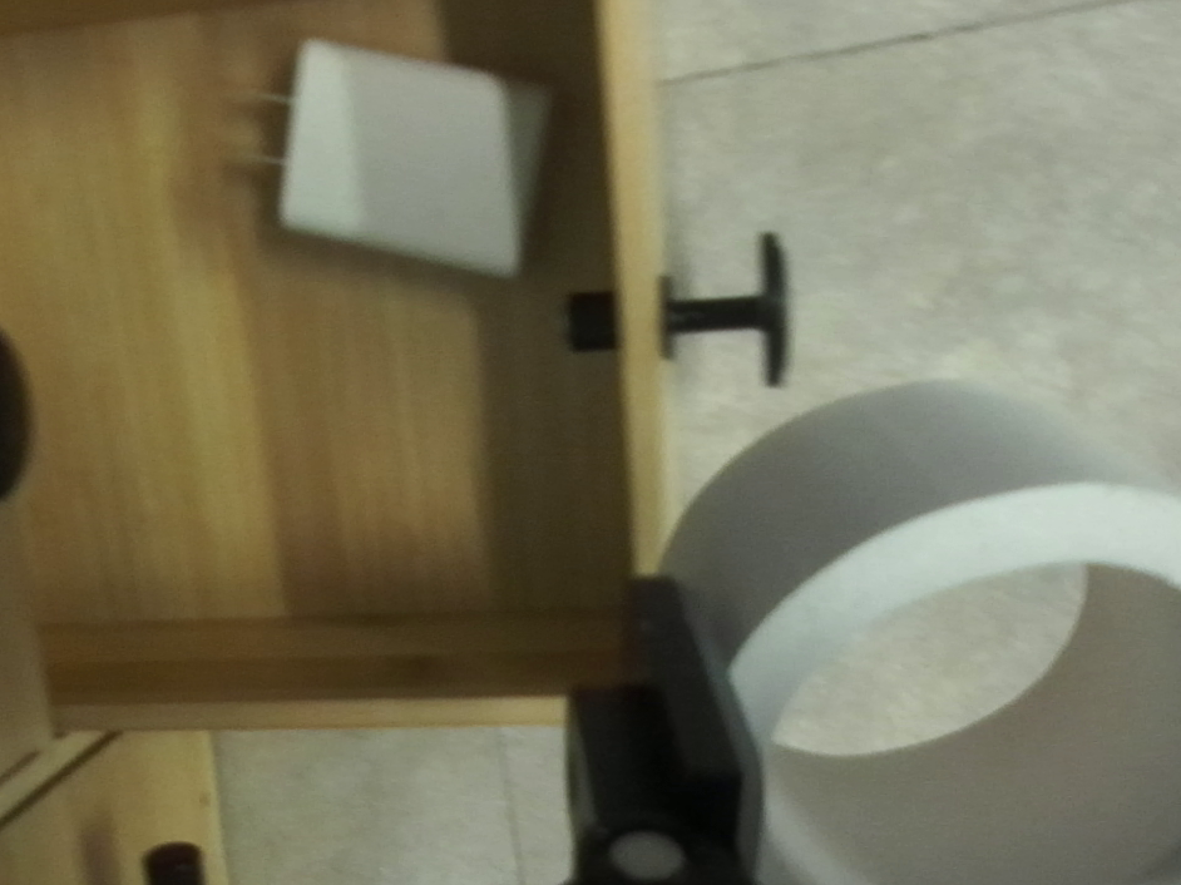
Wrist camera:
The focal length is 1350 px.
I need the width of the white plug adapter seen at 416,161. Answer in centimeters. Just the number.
5
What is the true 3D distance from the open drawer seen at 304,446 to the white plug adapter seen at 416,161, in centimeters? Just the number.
8
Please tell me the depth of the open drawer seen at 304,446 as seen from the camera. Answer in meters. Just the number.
0.32
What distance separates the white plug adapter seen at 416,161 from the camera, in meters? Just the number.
0.28
